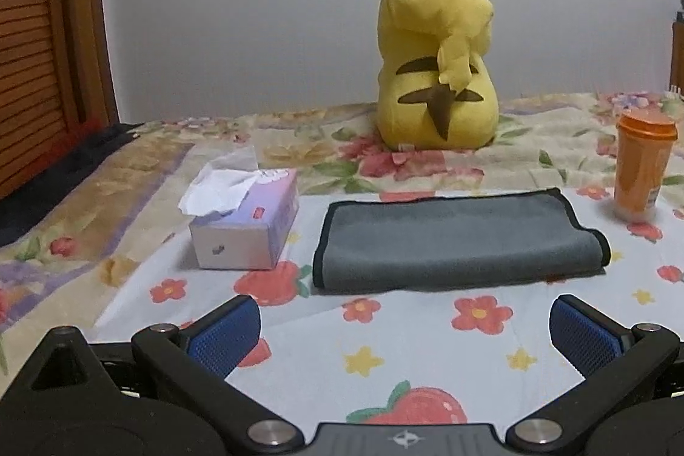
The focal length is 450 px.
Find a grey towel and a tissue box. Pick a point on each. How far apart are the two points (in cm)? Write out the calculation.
Grey towel: at (510, 239), depth ~ 47.7 cm
Tissue box: at (247, 239), depth ~ 44.1 cm
Gap across the image ~ 27.4 cm
Depth gap = 47.7 - 44.1 = 3.6 cm
Straight-line distance = sqrt(gap across the image**2 + depth gap**2) = sqrt(27.4**2 + 3.6**2) = 27.6 cm
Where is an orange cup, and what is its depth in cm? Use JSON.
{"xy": [647, 134], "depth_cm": 48.3}
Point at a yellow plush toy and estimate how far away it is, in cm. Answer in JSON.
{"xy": [435, 99], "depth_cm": 76.7}
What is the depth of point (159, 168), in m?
0.73
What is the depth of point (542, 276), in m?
0.43
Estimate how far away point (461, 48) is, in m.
0.75
